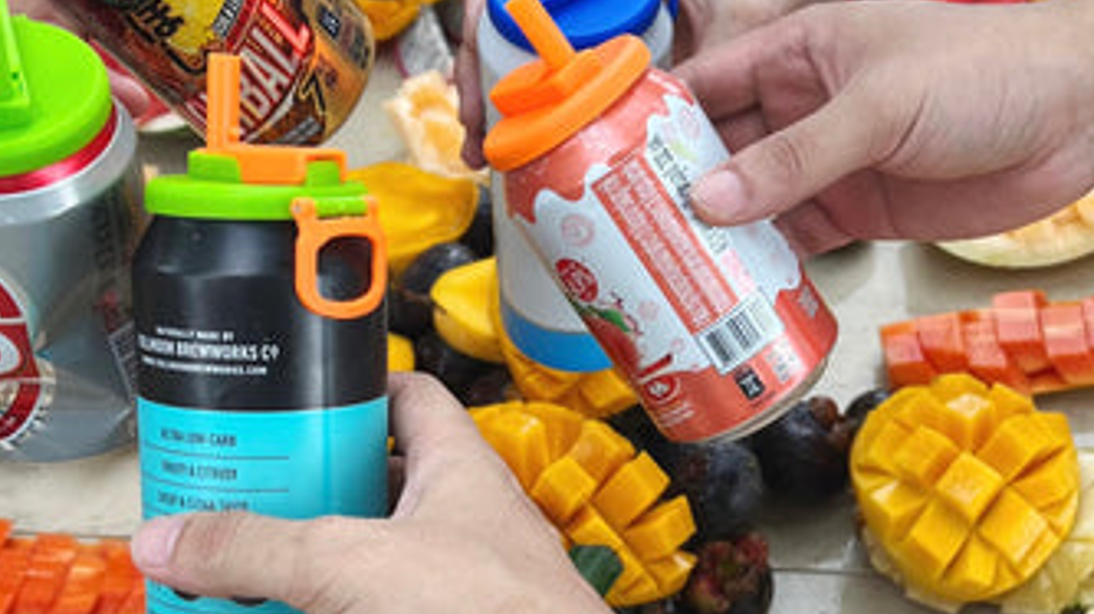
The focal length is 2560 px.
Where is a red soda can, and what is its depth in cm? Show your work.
Pixel: (648, 238)
Edge pixels: (510, 1), (770, 418)
Size in the image = √((770 - 510)² + (418 - 1)²) = 491 px
Physical size ≈ 14.8 cm
Depth = focal length · physical size / size in the image = 2560 · 14.8 / 491 = 77.2 cm
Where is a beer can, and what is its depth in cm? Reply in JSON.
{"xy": [261, 448], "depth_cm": 71.6}
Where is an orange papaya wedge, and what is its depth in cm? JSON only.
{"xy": [1092, 336], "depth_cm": 100.4}
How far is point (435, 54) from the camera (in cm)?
114.3
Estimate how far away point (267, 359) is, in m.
0.705
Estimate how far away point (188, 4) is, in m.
0.823
